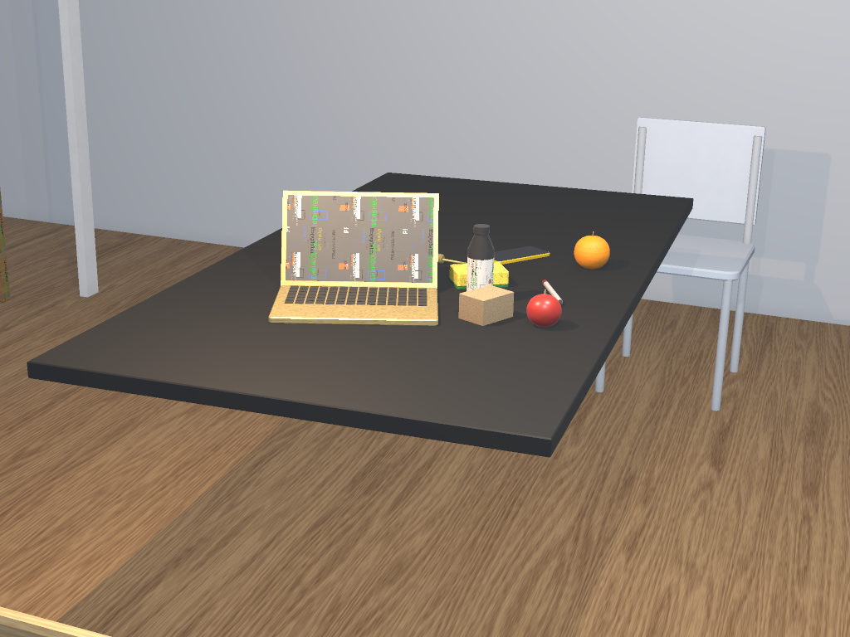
> What's the z-distance of the phone at [519, 255] from the camera? Give it in metres. Number only.
2.61
> What distance is the laptop at [359, 259] from the camera at? Give it in metres. Number only.
2.36
> How much distance separates the camera from the box at [486, 305]? Give it in metres. Number only.
2.17
> Estimate how far from the lens the bottle at [480, 259] is. Give it in metres. Number only.
2.27
> Range to point [348, 216]? Give it in metres. Number only.
2.36
